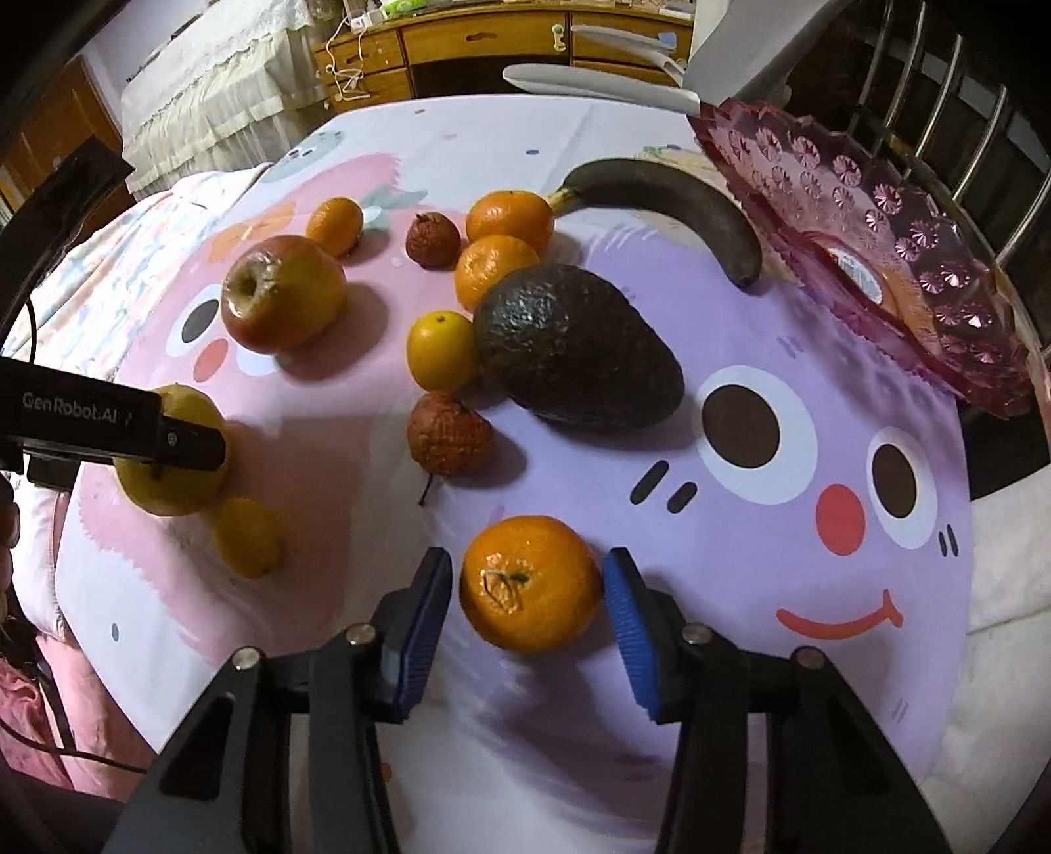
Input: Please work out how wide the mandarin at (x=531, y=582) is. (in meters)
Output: Best guess: 0.041 m.
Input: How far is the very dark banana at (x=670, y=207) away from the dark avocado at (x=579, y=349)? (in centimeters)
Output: Roughly 16.0 cm in a straight line.
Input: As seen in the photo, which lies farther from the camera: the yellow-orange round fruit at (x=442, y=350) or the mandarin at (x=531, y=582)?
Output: Looks like the yellow-orange round fruit.
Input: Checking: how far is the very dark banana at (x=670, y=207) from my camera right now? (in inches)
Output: 8.1 in from the camera.
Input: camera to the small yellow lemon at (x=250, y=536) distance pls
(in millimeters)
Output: About 135 mm.
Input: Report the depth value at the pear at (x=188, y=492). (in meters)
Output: Somewhere near 0.135 m.
